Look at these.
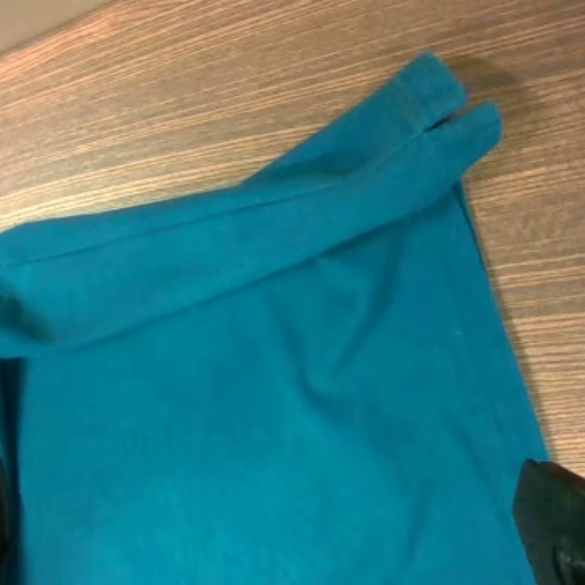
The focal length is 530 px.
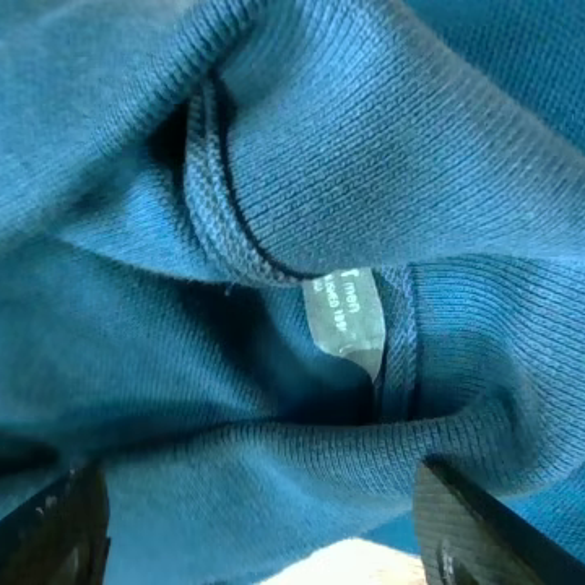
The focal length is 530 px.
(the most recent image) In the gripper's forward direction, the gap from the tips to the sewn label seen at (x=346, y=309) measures 3.2 cm.
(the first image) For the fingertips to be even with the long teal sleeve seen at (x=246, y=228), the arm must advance 22.0 cm.
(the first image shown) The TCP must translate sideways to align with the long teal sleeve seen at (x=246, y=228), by 1.8 cm to the left.
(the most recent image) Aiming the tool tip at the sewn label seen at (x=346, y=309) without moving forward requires 1.6 cm to the right and 1.9 cm up.
